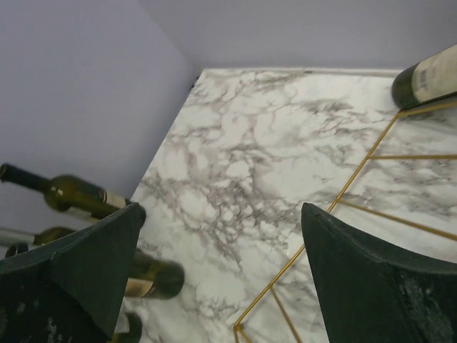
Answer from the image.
So is the gold wine rack near (238, 331) left of the fingers, or right of them?
=> right
What's the remaining forward stroke to the gold wine rack near (238, 331)? In centimeters, please.
=> 1.3
L/R offset to the wine bottle near (429, 81) from the tips? In centimeters, please.
=> right by 26.7
How far in front of the tool tip does the wine bottle near (429, 81) sit along the gripper's axis, ignoring sideways offset? In centimeters, please.
=> 24.2
